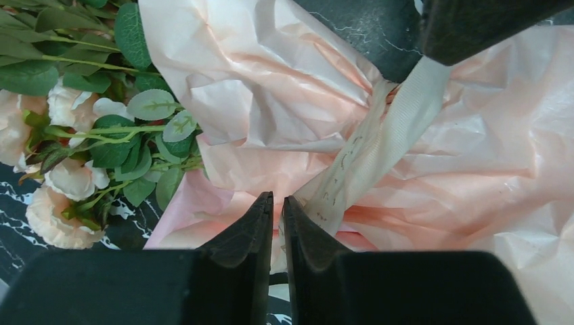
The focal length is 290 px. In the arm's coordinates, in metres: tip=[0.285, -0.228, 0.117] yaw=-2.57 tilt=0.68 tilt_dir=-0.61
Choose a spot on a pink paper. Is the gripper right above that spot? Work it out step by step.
Pink paper: pixel (269, 80)
Where the gripper would land: (291, 184)
Error right in the picture ≈ -0.017 m
Error up in the picture ≈ 0.059 m
Picture right, in the arm's axes = (cos(yaw), sin(yaw)) = (cos(-2.57), sin(-2.57)) = (-0.841, -0.541)
Picture up, in the arm's axes = (-sin(yaw), cos(yaw)) = (0.541, -0.841)
Move = error right × picture right + error up × picture up = -0.017 × (-0.841, -0.541) + 0.059 × (0.541, -0.841) = (0.046, -0.040) m
Goal = tip + move = (0.285, -0.228) + (0.046, -0.040) = (0.331, -0.268) m
Distance to move = √(0.046² + (-0.040)²) = 0.061 m
Lined up (within 0.02 m)? 0.061 ≥ 0.02, so no
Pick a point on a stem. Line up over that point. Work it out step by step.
Stem: pixel (58, 38)
Where the gripper would land: (291, 184)
Error right in the picture ≈ -0.173 m
Error up in the picture ≈ 0.089 m
Picture right, in the arm's axes = (cos(yaw), sin(yaw)) = (cos(-2.57), sin(-2.57)) = (-0.841, -0.541)
Picture up, in the arm's axes = (-sin(yaw), cos(yaw)) = (0.541, -0.841)
Move = error right × picture right + error up × picture up = -0.173 × (-0.841, -0.541) + 0.089 × (0.541, -0.841) = (0.194, 0.019) m
Goal = tip + move = (0.285, -0.228) + (0.194, 0.019) = (0.479, -0.209) m
Distance to move = √(0.194² + 0.019²) = 0.195 m
Lined up before the move (within 0.02 m)? 0.195 ≥ 0.02, so no
